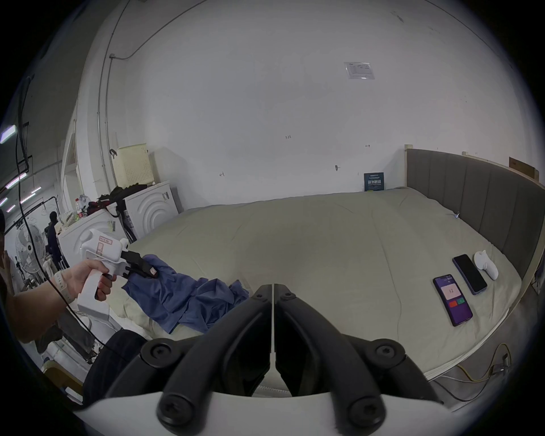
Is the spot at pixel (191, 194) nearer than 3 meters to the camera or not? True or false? true
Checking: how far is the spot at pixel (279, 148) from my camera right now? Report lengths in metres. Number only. 1.19
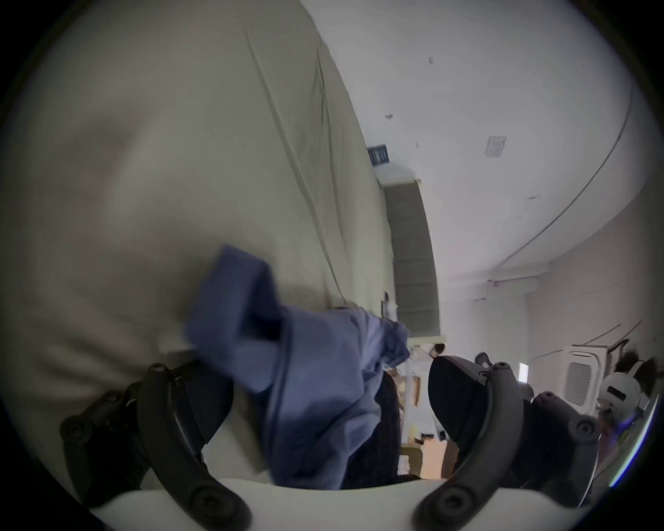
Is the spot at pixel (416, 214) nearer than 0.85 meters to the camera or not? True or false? false
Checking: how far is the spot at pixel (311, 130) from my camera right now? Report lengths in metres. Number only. 0.23
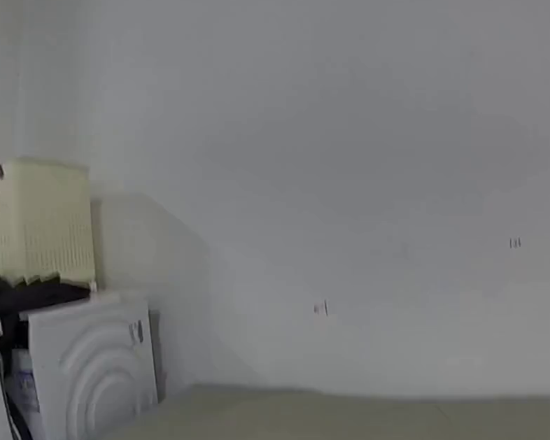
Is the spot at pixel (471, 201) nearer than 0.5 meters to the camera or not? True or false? false
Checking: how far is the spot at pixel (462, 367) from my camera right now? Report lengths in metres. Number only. 1.14
